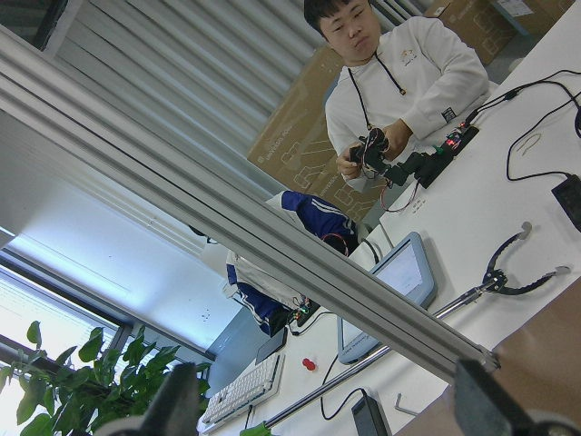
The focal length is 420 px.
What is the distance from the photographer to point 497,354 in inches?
22.18

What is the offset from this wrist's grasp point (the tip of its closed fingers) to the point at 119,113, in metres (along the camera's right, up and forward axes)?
(-0.181, 0.160, 0.254)

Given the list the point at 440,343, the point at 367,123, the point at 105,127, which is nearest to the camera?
the point at 105,127

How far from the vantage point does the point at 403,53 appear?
1369 mm

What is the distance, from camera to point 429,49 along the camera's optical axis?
1.349 meters

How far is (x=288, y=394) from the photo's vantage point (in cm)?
111.4

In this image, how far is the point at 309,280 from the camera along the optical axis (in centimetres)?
48.9

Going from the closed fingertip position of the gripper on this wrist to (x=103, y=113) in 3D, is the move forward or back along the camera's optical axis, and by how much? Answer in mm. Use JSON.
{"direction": "forward", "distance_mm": 250}

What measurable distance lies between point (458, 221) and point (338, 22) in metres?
0.720

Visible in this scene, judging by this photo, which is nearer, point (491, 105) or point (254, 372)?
point (491, 105)

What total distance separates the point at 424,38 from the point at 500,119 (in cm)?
49.4

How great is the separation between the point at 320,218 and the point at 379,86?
19.34 inches

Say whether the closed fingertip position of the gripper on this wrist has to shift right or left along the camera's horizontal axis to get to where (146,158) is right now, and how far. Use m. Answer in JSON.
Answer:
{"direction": "left", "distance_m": 0.159}

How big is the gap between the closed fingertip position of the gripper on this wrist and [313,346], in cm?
102.9

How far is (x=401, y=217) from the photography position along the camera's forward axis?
114.5 centimetres

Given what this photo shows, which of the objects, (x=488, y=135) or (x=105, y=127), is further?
(x=488, y=135)

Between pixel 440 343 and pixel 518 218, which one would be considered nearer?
pixel 440 343

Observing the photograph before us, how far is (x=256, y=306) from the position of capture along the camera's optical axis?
5.554ft

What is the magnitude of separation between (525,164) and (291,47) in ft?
8.351

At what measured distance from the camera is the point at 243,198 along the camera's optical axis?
44.9 centimetres

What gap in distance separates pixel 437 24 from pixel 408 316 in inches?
45.95

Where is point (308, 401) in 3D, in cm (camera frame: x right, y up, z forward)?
(3.4, -39.1, 90.2)

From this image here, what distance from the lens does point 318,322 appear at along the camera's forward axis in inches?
47.39

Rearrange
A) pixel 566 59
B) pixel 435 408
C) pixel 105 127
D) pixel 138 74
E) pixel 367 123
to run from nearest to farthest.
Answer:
pixel 105 127 → pixel 435 408 → pixel 566 59 → pixel 367 123 → pixel 138 74

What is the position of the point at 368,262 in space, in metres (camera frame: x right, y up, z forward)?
(0.206, -0.120, 1.147)

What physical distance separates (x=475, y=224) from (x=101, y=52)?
3.036 meters

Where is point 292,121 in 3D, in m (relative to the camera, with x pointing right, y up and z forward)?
(0.003, 0.656, 2.863)
